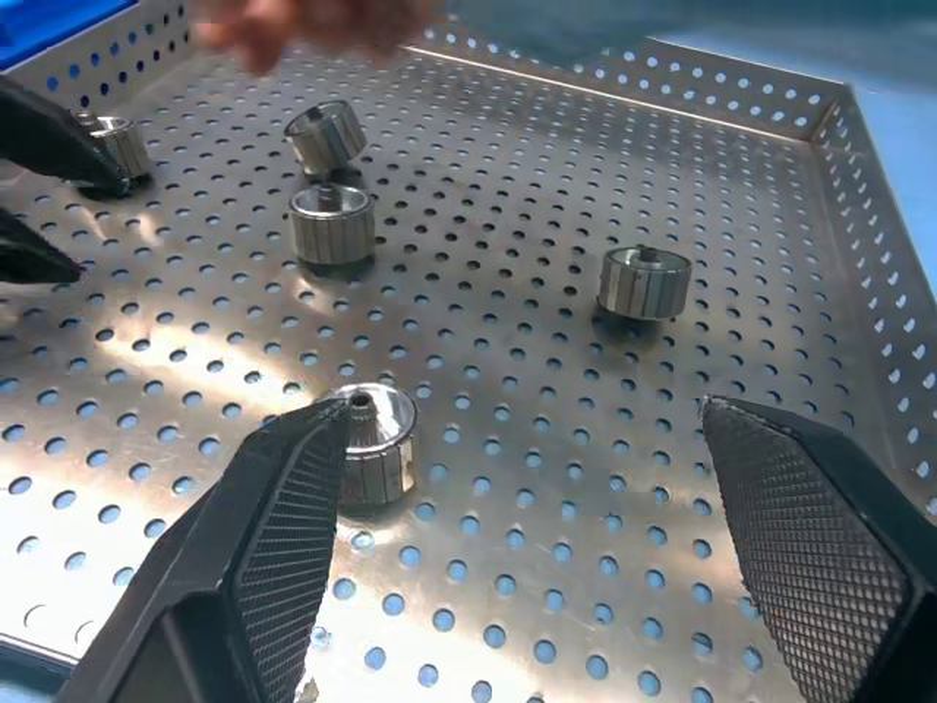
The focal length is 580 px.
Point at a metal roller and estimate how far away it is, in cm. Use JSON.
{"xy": [646, 279], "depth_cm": 23.5}
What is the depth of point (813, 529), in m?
0.071
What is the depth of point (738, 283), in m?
0.288
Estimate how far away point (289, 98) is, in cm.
35.5
